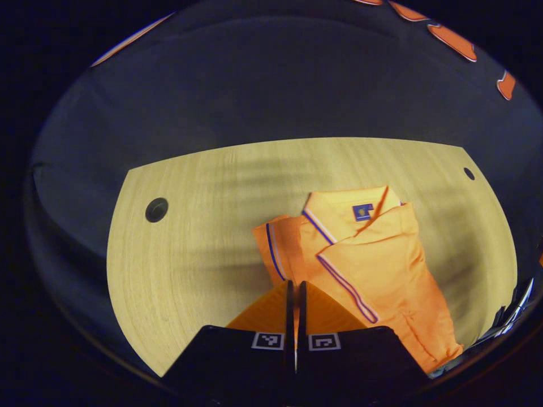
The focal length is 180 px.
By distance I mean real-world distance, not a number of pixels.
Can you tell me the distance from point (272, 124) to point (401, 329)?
0.455 metres

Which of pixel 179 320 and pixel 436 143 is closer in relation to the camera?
pixel 179 320

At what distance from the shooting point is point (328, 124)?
0.328m

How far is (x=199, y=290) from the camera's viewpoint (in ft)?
0.725

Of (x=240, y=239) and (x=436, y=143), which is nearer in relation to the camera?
(x=240, y=239)

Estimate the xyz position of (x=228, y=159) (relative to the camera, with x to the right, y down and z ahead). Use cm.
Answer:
(-8.7, -10.1, 34.7)

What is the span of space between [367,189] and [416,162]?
7.78 inches

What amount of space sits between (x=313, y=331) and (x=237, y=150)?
36.2 cm

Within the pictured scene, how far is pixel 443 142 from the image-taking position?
35.8 cm

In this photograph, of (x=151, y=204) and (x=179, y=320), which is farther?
(x=151, y=204)

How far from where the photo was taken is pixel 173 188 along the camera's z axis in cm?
33.0

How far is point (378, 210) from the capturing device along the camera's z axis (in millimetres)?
256

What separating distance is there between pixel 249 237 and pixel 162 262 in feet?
0.533

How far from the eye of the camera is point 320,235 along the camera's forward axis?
0.247m

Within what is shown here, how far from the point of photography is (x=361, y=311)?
0.576 ft

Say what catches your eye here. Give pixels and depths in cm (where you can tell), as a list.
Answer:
- collar (355,212): 25.8 cm
- sleeve (275,249)
- wooden table (200,243): 26.3 cm
- orange shirt (363,265): 20.6 cm

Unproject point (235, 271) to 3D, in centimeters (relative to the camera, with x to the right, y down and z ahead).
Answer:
(-5.4, 10.7, 23.7)

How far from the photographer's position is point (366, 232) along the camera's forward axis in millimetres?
231
